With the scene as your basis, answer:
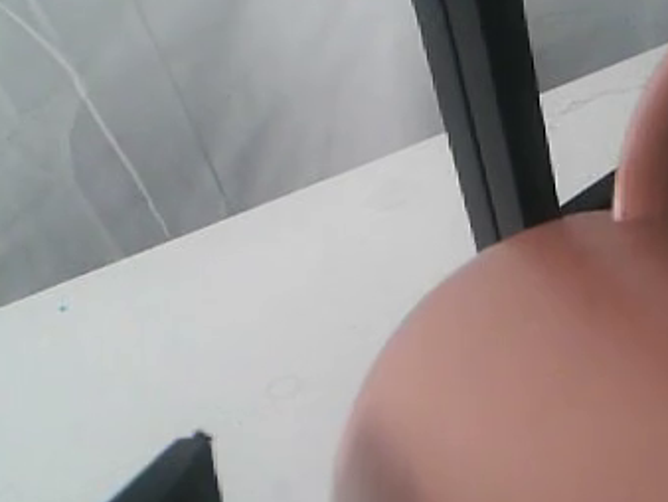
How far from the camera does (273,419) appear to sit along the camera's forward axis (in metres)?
0.481

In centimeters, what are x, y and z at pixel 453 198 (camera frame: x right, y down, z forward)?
(7.4, -3.3, 59.8)

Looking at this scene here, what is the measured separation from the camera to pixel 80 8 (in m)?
0.640

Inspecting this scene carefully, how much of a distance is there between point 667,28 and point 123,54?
40.9 centimetres

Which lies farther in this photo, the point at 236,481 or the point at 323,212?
the point at 323,212

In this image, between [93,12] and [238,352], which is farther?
[93,12]

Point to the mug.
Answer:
(637, 469)

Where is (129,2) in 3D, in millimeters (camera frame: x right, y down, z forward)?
(-132, -161, 646)

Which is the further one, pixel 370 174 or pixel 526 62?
pixel 370 174

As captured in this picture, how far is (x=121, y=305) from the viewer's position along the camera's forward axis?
59.7 cm

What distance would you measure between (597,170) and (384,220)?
0.134 m

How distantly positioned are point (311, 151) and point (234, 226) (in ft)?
0.385

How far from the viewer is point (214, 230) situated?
63.9 centimetres

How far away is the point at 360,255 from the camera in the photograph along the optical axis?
22.62 inches

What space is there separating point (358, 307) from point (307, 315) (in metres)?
0.029

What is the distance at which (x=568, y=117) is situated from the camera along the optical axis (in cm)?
64.2

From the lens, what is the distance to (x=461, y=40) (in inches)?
6.89

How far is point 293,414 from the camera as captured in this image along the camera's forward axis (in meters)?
0.481
